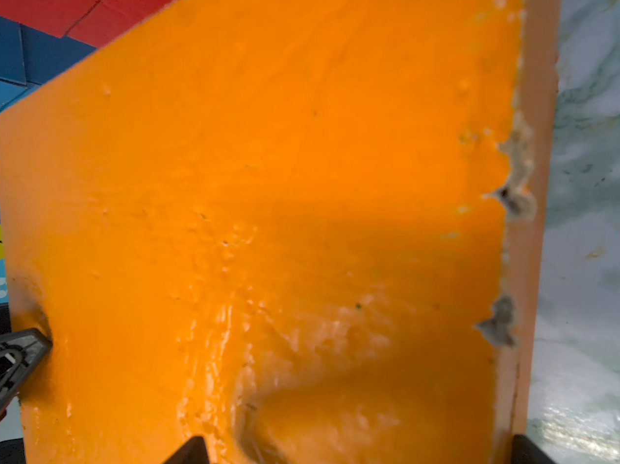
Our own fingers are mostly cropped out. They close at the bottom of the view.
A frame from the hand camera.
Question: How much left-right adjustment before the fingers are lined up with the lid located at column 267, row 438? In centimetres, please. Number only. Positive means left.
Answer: 2.5

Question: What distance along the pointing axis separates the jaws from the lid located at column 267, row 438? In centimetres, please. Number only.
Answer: 0.5

